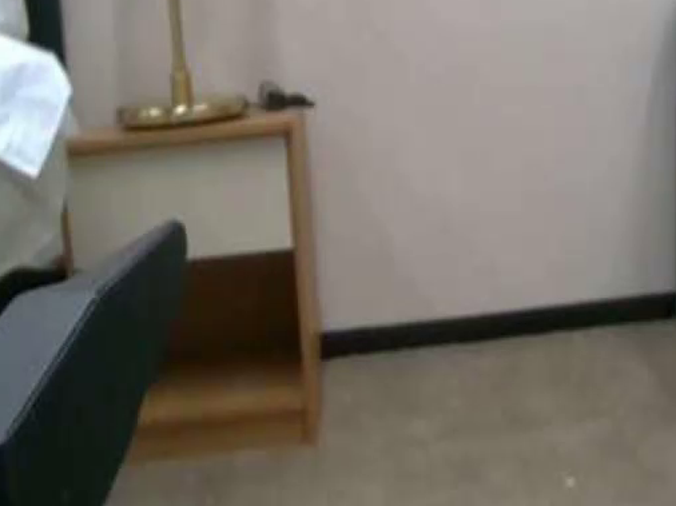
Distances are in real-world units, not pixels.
The spot at pixel 357,186 to the spot at pixel 404,374, how far? -> about 0.32 meters
Could you estimate how far the spot at pixel 397,56 is from the camera? -> about 1.39 meters
Need the farther of the spot at pixel 357,186 and the spot at pixel 286,498 from the camera. -> the spot at pixel 357,186
